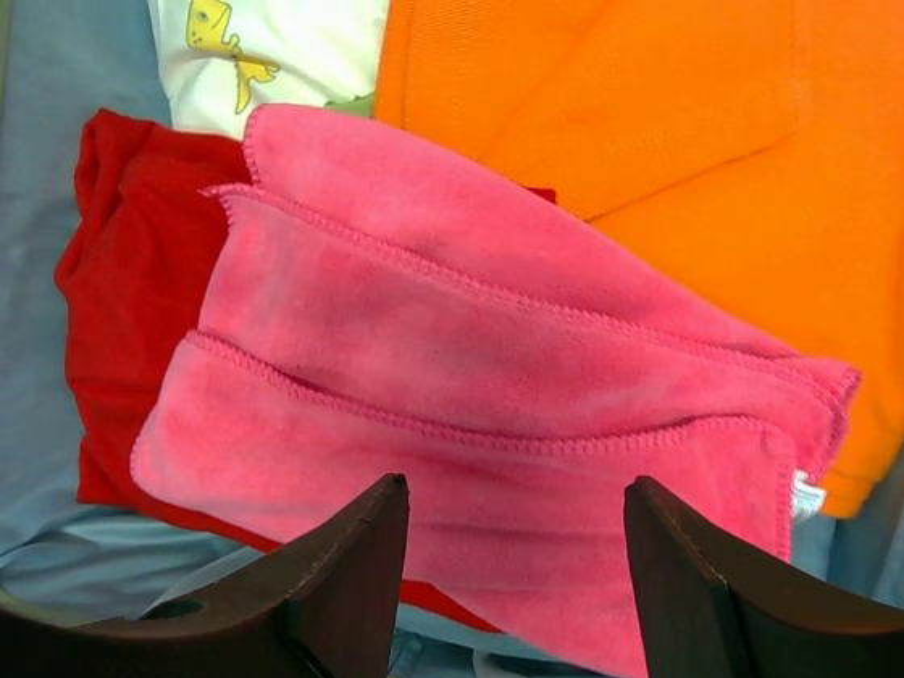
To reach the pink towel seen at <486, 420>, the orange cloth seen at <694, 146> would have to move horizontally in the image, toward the left.
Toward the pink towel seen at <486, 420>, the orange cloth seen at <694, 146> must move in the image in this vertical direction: down.
